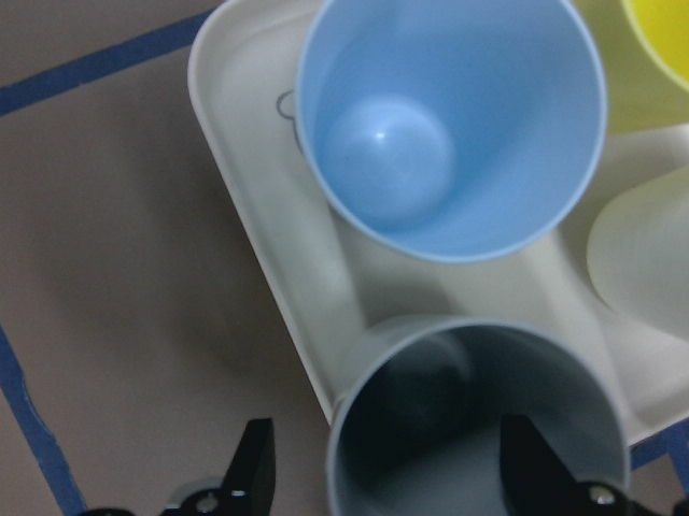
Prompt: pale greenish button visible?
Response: nope

